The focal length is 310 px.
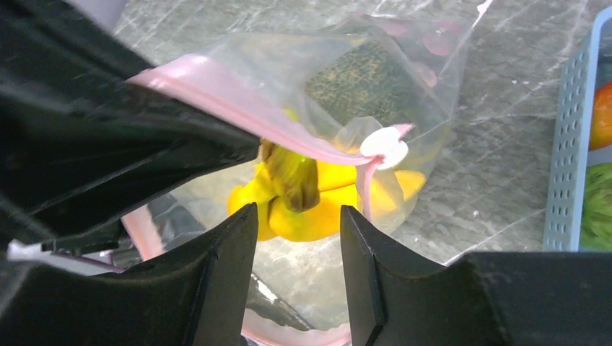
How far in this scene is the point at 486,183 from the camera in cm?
33.1

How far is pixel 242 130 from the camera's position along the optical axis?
12.5 centimetres

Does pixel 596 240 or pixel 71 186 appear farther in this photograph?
pixel 596 240

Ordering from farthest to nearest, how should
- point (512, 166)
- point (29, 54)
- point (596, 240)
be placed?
point (512, 166)
point (596, 240)
point (29, 54)

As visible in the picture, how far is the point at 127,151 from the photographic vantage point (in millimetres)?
104

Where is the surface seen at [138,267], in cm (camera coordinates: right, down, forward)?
(-4.2, 2.3, 7.6)

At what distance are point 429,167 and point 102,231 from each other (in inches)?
14.86

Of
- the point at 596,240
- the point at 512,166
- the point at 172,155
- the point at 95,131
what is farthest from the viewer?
the point at 512,166

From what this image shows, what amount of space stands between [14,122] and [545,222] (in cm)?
38.4

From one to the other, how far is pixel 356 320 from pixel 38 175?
0.107 meters

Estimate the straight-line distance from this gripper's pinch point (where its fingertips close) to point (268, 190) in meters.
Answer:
0.045

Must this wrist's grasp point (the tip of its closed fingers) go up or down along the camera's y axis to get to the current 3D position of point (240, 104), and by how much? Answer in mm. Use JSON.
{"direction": "up", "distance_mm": 41}

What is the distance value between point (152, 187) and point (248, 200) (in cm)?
7.7

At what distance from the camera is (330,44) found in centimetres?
39.7

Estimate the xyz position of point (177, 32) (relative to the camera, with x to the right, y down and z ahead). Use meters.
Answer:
(-0.210, -0.218, 0.485)

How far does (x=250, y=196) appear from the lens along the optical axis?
19.5cm

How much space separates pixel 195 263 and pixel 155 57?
0.517 metres

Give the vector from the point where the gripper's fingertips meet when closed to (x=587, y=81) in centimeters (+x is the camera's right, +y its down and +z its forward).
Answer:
(22.0, -8.9, 9.2)

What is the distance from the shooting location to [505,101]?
1.084 ft

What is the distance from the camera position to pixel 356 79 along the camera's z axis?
0.383 meters

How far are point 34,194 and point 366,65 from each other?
353mm

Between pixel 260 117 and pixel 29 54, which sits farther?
pixel 260 117

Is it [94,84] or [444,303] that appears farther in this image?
[94,84]

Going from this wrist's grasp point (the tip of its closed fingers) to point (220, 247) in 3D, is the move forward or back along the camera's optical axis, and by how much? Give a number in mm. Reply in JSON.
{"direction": "back", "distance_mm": 58}

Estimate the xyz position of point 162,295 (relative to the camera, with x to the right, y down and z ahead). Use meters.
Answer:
(-0.026, 0.022, 0.054)

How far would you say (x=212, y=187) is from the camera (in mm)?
445

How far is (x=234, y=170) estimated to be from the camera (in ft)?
1.427
